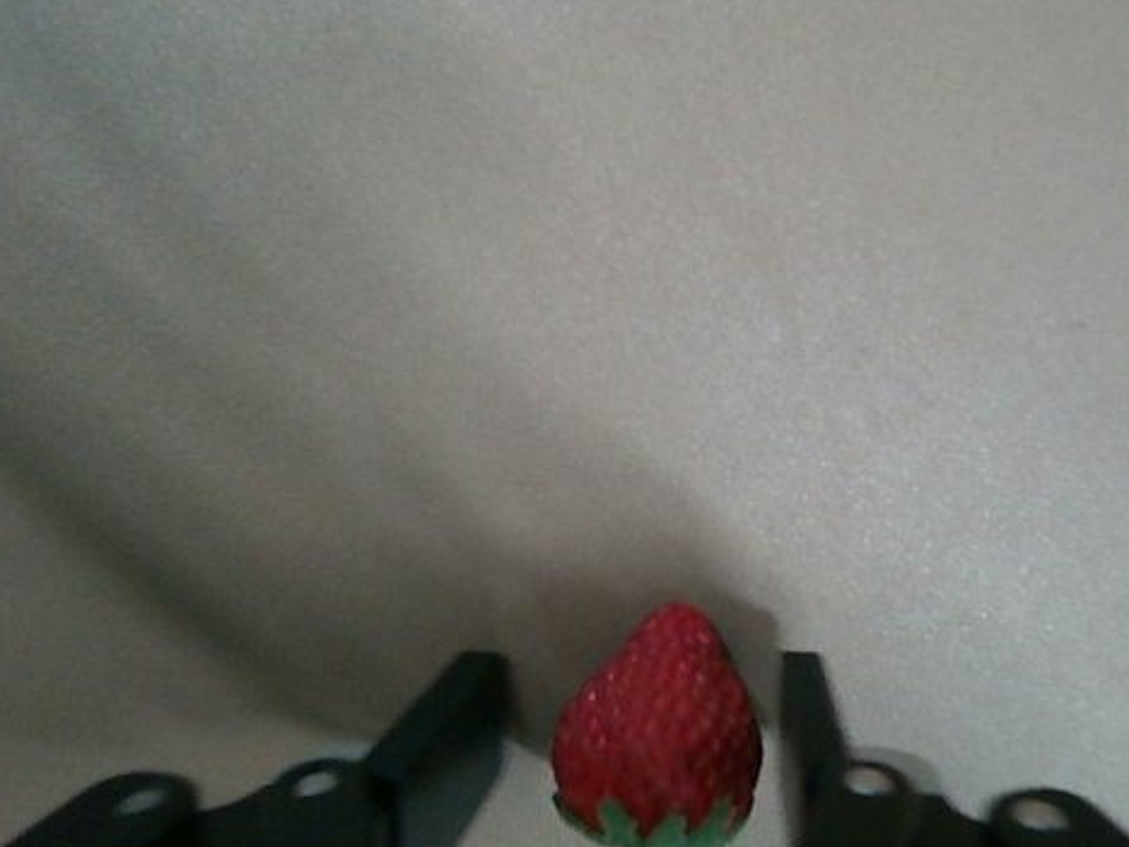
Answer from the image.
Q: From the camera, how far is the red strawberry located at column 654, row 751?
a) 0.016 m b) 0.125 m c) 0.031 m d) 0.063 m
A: b) 0.125 m
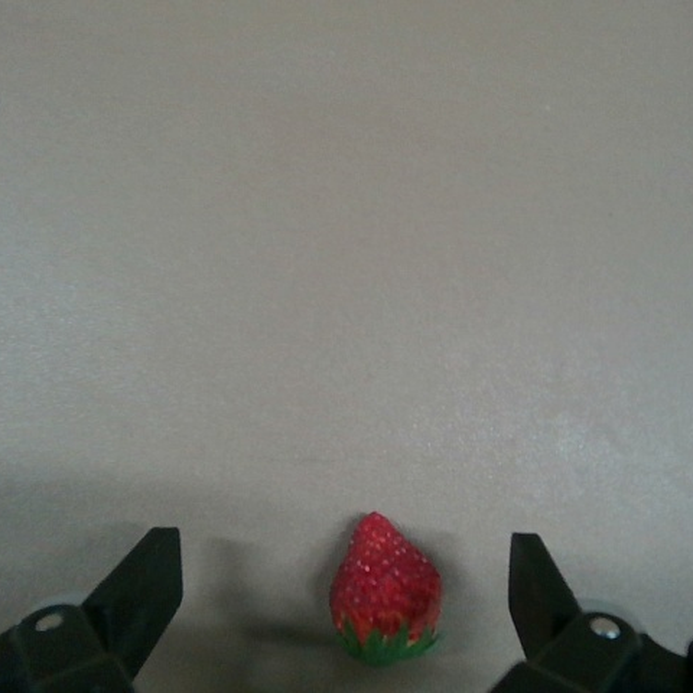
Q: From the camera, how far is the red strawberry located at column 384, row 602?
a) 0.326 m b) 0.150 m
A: b) 0.150 m
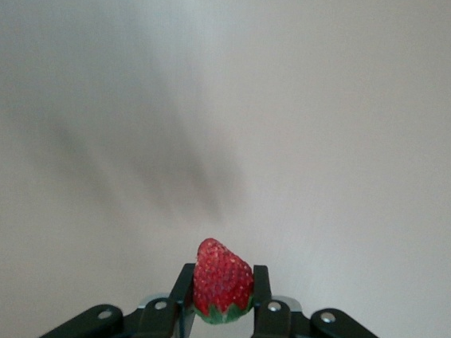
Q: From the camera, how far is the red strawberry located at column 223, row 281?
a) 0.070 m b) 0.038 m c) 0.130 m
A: c) 0.130 m
